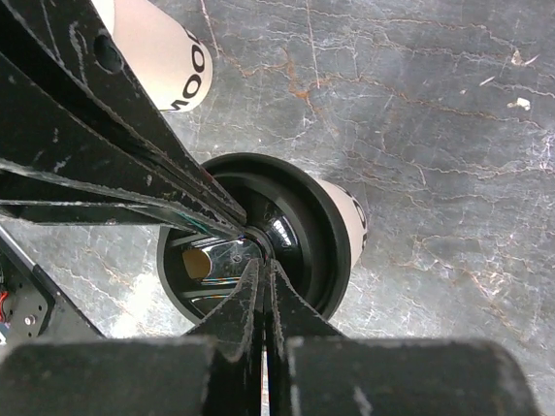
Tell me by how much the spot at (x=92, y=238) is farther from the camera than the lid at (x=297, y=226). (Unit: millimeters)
230 mm
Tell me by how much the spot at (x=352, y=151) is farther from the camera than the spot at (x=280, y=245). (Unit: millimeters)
107 mm
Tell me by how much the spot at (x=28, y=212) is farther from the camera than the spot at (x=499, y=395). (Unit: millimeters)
97 mm
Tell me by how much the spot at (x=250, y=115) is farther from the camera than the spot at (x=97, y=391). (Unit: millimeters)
259 mm
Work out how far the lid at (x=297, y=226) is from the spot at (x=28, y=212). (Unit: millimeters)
95 mm
